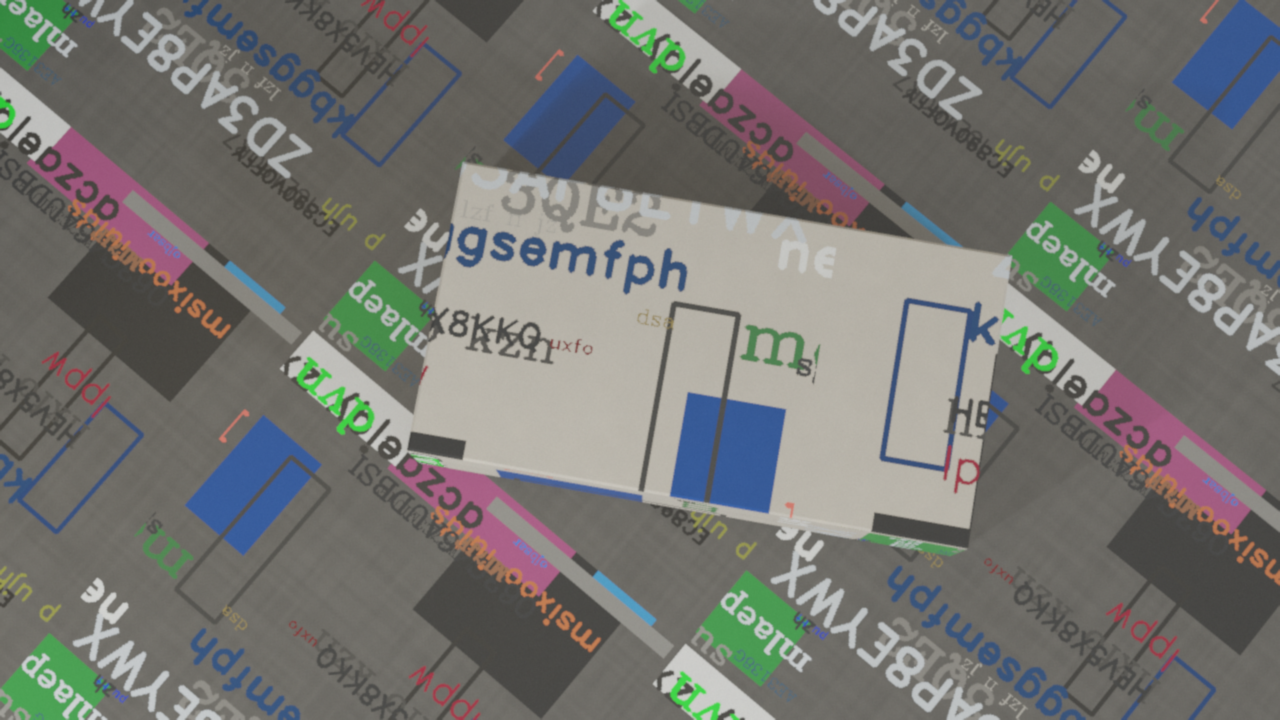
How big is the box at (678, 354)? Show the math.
Actual size ≈ 17.2 cm
Edge pixels: (434, 312), (988, 407)
Size in pixels = √((988 − 434)² + (407 − 312)²) = 562 px
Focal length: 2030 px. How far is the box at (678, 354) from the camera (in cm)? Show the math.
Depth = focal length × actual size ÷ size in pixels = 2030 × 17.2 ÷ 562 = 62.1 cm
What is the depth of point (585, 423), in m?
0.618
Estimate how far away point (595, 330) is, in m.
0.622
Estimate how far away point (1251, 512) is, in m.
0.651
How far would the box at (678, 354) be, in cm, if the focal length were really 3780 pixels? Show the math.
Depth = focal length × actual size ÷ size in pixels = 3780 × 17.2 ÷ 562 = 115.7 cm
